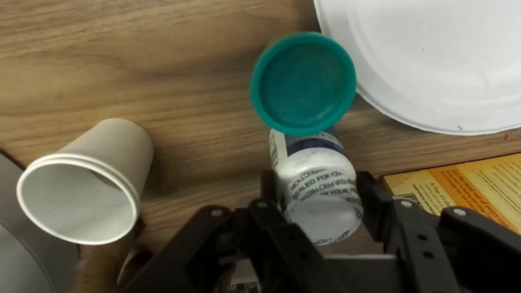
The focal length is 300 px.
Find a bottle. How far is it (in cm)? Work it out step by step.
Position in the image: (317, 175)
Opposite edges: (309, 136), (326, 244)
Size in pixels = sqrt((326 - 309)**2 + (244 - 136)**2) = 109 px
Physical size ~ 5.7 cm
Depth = focal length * physical size / size in pixels = 300 * 5.7 / 109 = 15.7 cm
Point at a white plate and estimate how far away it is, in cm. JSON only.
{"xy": [439, 77], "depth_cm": 19.3}
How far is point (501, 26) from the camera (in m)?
0.18
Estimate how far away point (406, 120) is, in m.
0.19
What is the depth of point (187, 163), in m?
0.23
